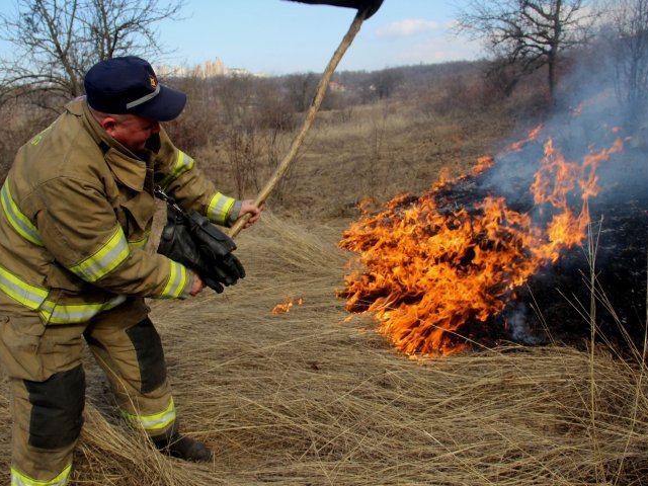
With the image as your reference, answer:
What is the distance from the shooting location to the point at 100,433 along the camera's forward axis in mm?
2639

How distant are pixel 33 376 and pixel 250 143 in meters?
8.83

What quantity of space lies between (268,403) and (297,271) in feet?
8.71

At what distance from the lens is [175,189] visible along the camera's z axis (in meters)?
2.88

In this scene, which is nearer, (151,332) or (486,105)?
(151,332)

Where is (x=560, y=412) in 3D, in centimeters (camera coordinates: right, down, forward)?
(141, 101, 293)

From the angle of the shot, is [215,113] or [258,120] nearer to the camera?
[258,120]

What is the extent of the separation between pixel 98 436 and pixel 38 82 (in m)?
8.66

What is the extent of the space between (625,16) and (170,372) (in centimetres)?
988

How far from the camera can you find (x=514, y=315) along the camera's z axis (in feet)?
12.5

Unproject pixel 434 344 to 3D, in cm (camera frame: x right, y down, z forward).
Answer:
(85, 78, 375)

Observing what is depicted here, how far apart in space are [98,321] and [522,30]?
18962 millimetres

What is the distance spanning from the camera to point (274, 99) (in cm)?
1294

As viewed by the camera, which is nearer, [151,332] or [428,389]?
[151,332]

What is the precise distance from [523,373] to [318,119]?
20482 millimetres

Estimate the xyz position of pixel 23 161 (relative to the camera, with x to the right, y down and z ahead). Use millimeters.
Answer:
(-1319, -358, 2100)

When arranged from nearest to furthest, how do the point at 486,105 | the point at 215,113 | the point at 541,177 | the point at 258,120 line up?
1. the point at 541,177
2. the point at 258,120
3. the point at 215,113
4. the point at 486,105

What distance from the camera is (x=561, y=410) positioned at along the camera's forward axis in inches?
116

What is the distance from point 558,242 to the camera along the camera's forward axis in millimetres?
4271

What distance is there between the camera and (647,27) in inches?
338

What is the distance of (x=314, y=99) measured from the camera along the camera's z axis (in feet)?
10.1

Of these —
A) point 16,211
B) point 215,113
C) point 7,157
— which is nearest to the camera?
point 16,211

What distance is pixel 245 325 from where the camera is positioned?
175 inches
